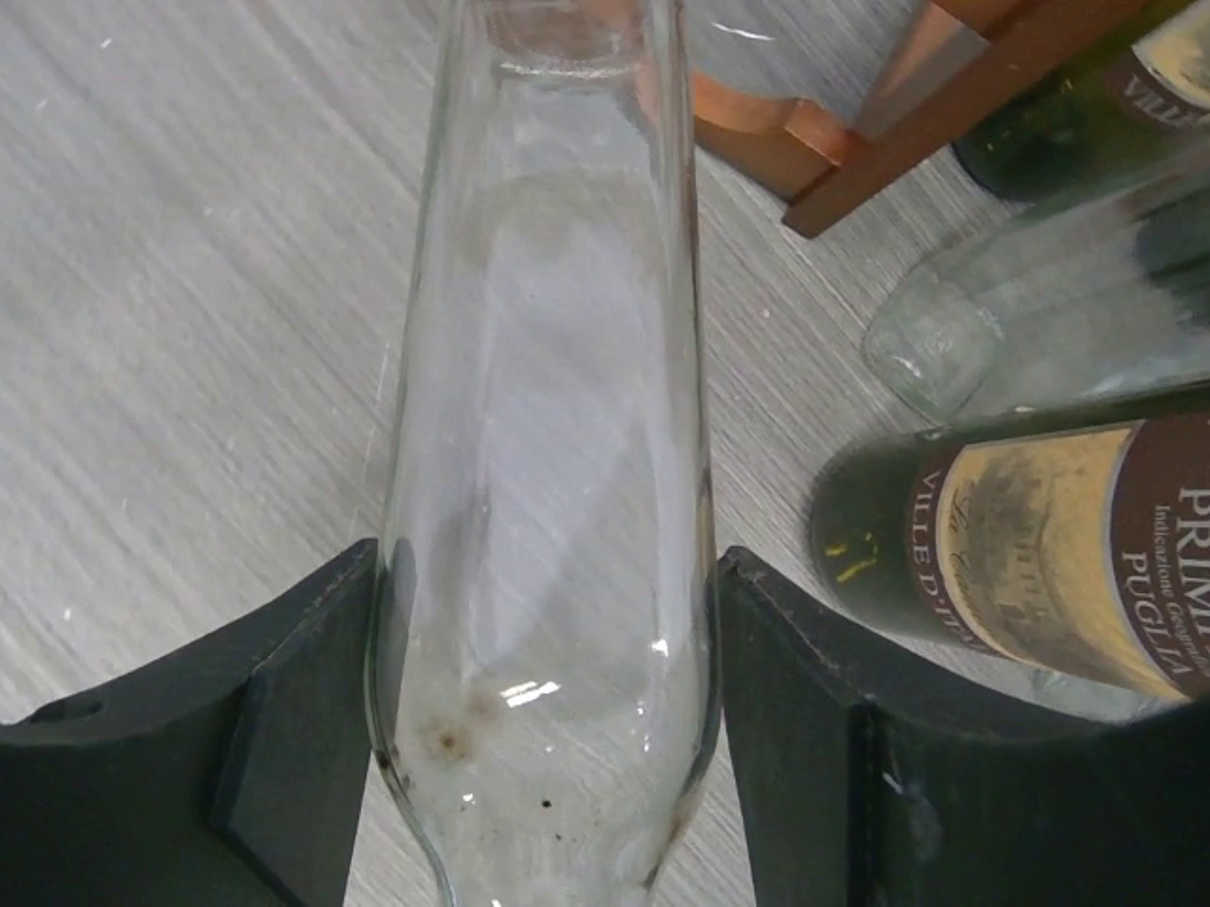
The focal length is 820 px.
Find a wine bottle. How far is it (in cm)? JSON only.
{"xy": [1123, 543], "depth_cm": 16.6}
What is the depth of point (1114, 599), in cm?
17.1
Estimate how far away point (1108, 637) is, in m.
0.177
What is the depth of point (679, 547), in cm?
13.3
